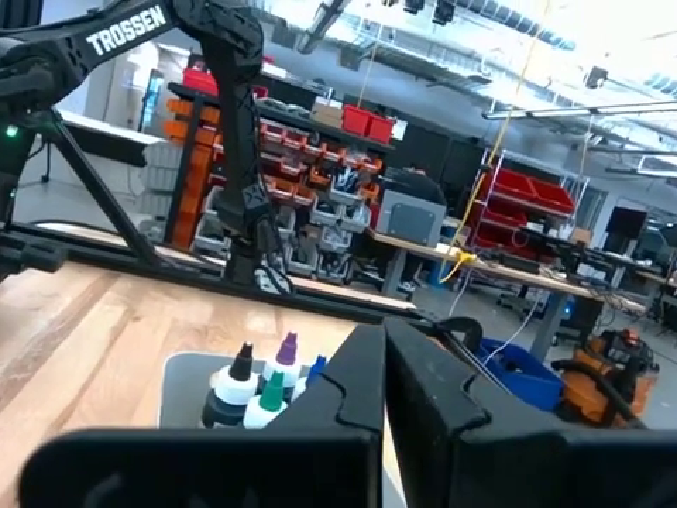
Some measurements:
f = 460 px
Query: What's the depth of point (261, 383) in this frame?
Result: Roughly 0.338 m.
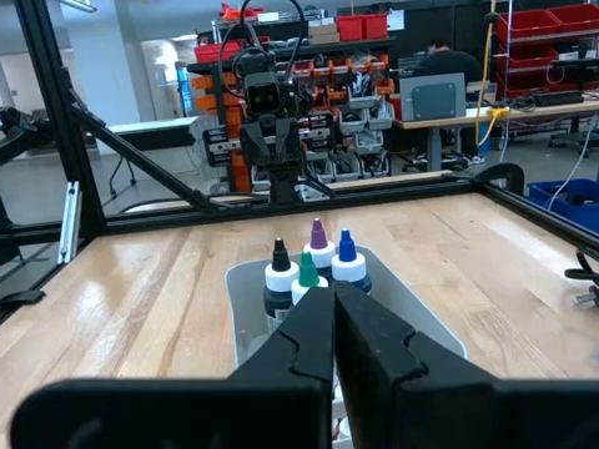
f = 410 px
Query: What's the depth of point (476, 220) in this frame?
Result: Roughly 0.634 m.
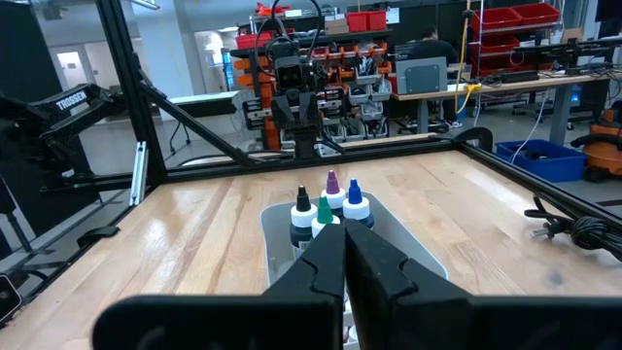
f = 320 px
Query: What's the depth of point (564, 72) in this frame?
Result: Roughly 2.479 m.
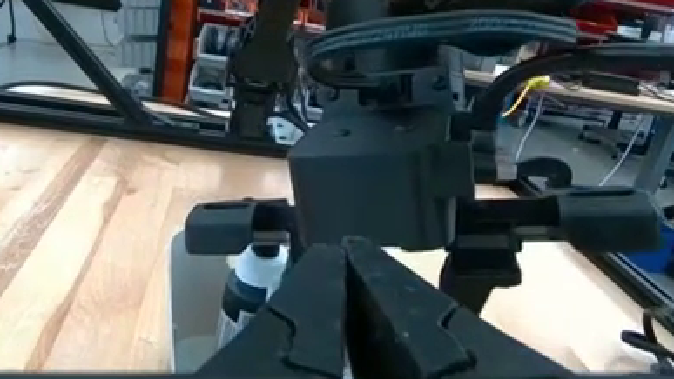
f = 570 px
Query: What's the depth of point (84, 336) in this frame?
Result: Roughly 0.351 m.
